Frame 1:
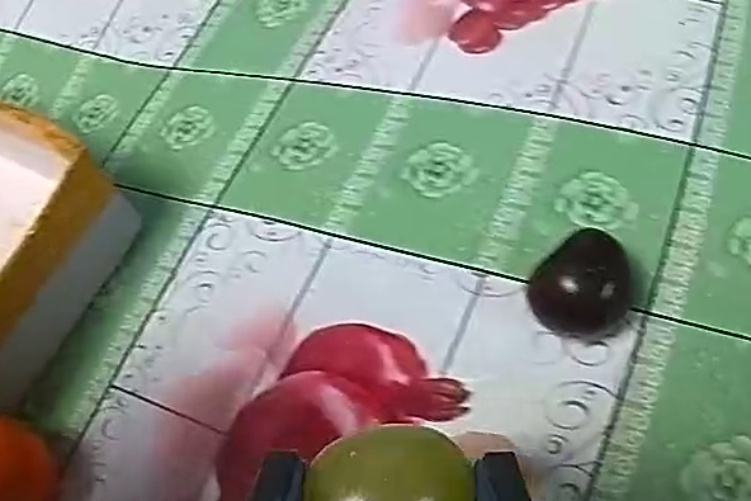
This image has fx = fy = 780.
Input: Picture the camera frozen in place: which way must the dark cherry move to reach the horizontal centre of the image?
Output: left
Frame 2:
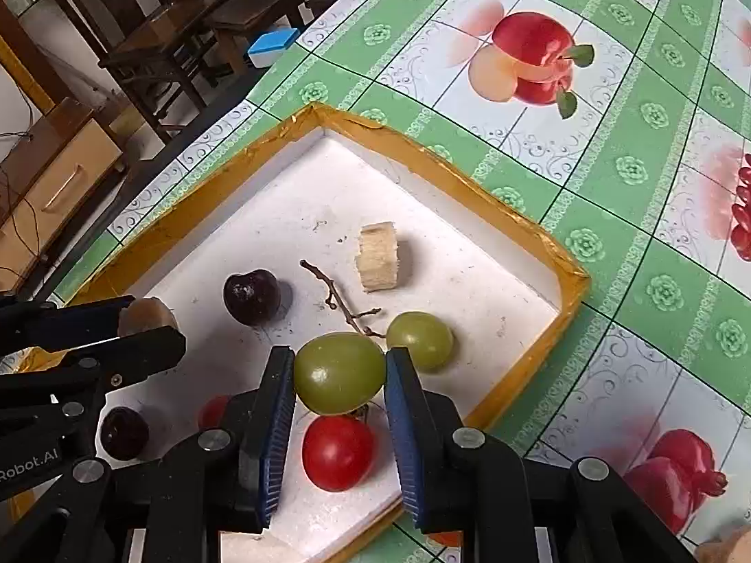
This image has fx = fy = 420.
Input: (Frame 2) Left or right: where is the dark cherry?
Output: left
